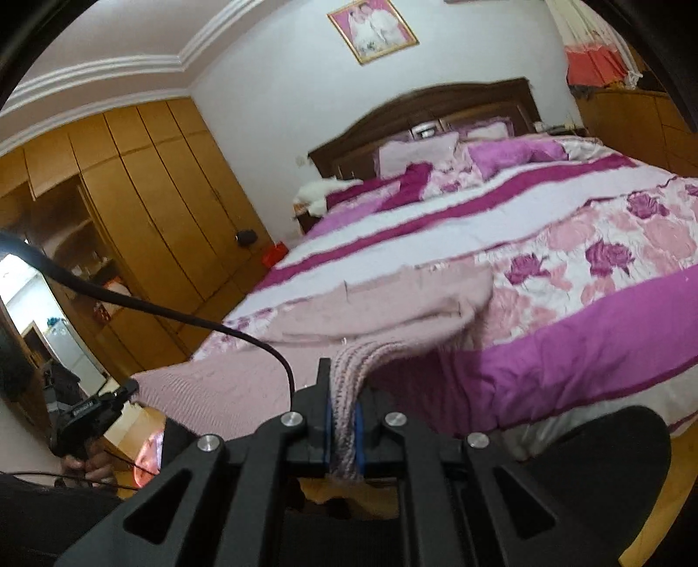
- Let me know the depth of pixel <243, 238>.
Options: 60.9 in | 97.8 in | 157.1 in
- 97.8 in
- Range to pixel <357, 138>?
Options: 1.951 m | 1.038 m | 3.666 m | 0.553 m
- 1.951 m
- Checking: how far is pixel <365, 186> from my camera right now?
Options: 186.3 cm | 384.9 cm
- 186.3 cm
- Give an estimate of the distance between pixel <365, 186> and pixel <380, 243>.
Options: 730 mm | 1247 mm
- 1247 mm
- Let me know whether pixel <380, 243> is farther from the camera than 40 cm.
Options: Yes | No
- Yes
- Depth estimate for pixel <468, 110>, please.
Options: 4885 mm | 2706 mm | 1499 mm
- 1499 mm
